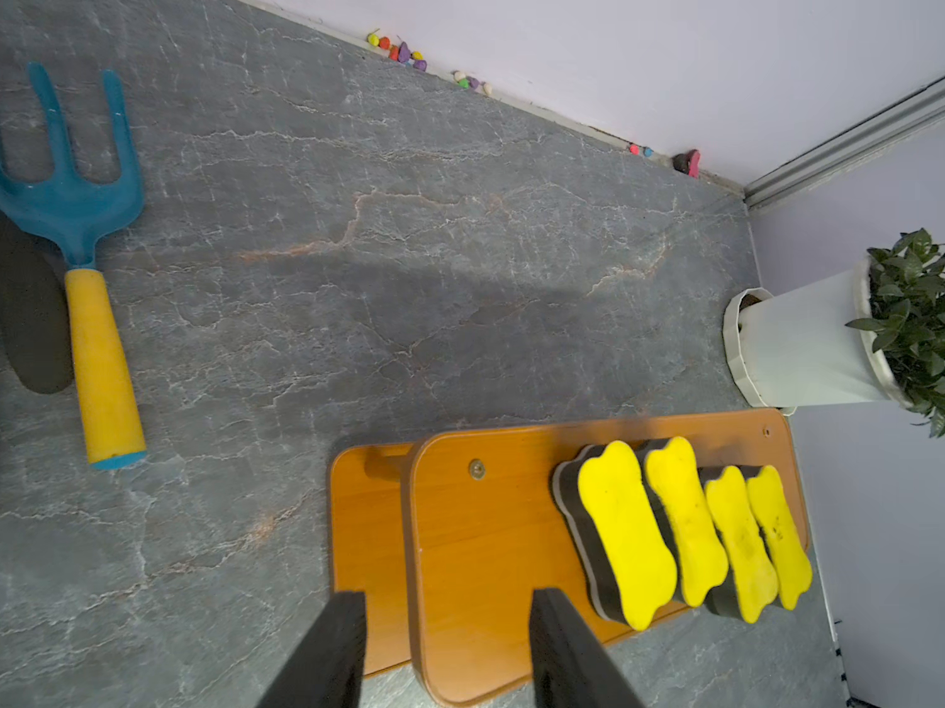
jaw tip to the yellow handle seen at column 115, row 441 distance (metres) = 0.21
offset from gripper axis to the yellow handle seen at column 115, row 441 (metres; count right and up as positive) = (-0.17, -0.04)
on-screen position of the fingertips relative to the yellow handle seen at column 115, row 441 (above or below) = below
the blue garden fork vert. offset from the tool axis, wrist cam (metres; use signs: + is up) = 0.06
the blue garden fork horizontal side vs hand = left
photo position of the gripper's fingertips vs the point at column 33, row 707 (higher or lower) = higher
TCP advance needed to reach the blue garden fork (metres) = 0.19
